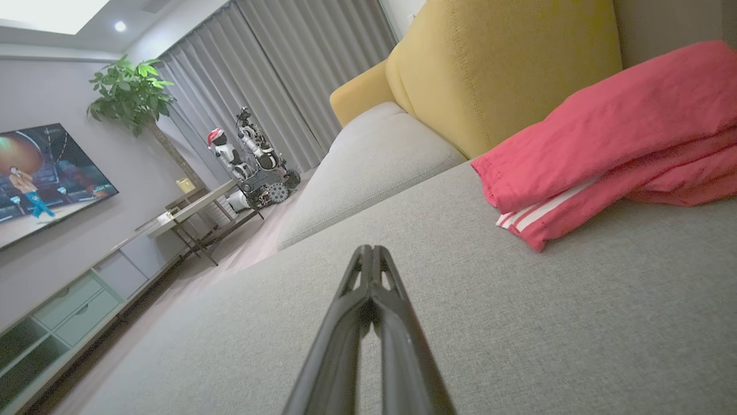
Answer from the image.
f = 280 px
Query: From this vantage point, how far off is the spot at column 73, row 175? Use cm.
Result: around 218.6 centimeters
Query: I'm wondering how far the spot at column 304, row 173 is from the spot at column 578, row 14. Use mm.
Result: around 3664 millimeters
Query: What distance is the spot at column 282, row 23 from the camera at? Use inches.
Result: around 124.1 inches
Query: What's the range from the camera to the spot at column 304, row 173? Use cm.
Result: around 389.2 centimeters
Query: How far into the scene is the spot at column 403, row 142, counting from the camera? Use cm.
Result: around 90.7 centimeters
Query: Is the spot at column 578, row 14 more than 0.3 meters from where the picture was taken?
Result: yes
